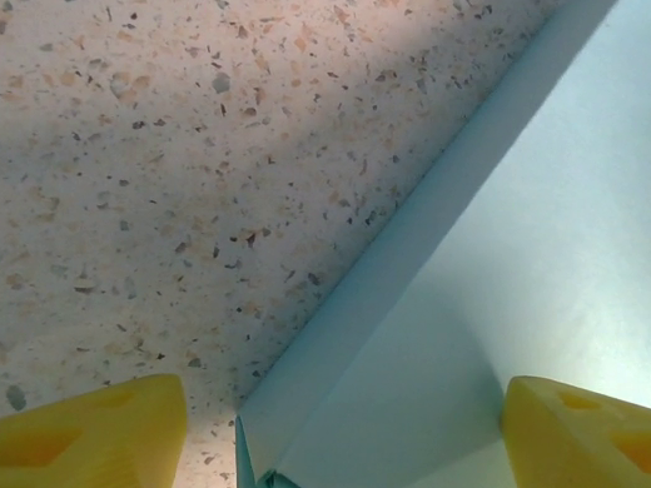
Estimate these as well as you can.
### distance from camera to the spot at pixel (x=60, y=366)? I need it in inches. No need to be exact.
4 inches.

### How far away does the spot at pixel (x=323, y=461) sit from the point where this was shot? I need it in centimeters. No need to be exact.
9 centimeters.

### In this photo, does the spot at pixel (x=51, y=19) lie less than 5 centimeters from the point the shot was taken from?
No.

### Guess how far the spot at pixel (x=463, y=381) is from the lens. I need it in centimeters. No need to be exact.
9 centimeters.

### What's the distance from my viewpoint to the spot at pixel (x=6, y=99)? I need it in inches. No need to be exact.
4 inches.

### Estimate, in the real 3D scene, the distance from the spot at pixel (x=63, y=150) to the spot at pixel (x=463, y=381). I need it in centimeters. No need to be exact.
10 centimeters.

